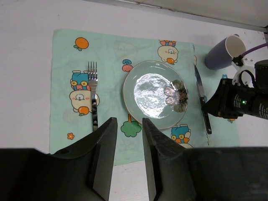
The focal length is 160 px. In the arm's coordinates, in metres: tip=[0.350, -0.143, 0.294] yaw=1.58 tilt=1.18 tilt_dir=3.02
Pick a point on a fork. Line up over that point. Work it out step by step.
Fork: pixel (93, 96)
Where the gripper would land: (100, 138)
Gap right in the picture: about -0.023 m
Gap up in the picture: about 0.104 m
Picture right, in the arm's axes = (cos(yaw), sin(yaw)) = (cos(1.58), sin(1.58)) = (-0.009, 1.000)
Picture up, in the arm's axes = (-sin(yaw), cos(yaw)) = (-1.000, -0.009)
Move = gap right * picture right + gap up * picture up = -0.023 * (-0.009, 1.000) + 0.104 * (-1.000, -0.009) = (-0.104, -0.024) m
New position = tip + move = (0.350, -0.143) + (-0.104, -0.024) = (0.246, -0.167) m
Length of the move = sqrt((-0.104)^2 + (-0.024)^2) = 0.107 m
Lined up already (within 0.02 m)? 0.107 >= 0.02, so no
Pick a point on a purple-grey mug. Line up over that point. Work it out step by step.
Purple-grey mug: pixel (224, 52)
Where the gripper would land: (100, 138)
Gap right in the picture: about 0.332 m
Gap up in the picture: about 0.240 m
Picture right, in the arm's axes = (cos(yaw), sin(yaw)) = (cos(1.58), sin(1.58)) = (-0.009, 1.000)
Picture up, in the arm's axes = (-sin(yaw), cos(yaw)) = (-1.000, -0.009)
Move = gap right * picture right + gap up * picture up = 0.332 * (-0.009, 1.000) + 0.240 * (-1.000, -0.009) = (-0.243, 0.330) m
New position = tip + move = (0.350, -0.143) + (-0.243, 0.330) = (0.107, 0.187) m
Length of the move = sqrt((-0.243)^2 + 0.330^2) = 0.410 m
Lined up already (within 0.02 m)? 0.410 >= 0.02, so no
